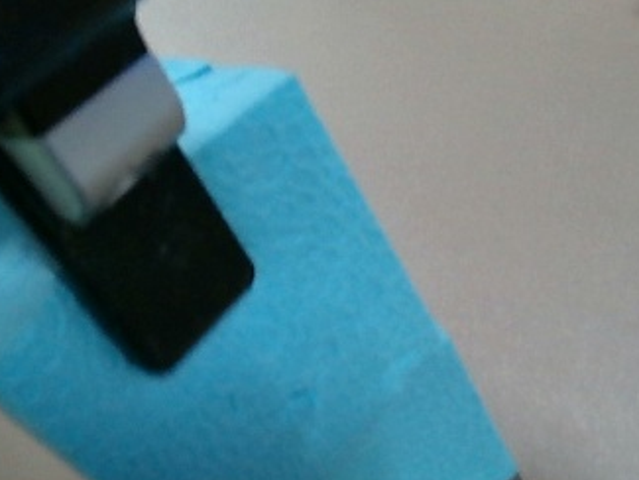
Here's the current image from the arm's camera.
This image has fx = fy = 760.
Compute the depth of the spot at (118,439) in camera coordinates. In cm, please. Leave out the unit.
11.6
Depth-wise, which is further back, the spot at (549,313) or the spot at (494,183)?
spot at (494,183)
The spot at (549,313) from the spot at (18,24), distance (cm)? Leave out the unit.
16.9
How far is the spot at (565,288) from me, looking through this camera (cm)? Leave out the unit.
21.5
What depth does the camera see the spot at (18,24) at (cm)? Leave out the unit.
7.6
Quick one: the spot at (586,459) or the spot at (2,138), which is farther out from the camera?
spot at (586,459)
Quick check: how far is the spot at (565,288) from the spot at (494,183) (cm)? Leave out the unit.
5.2
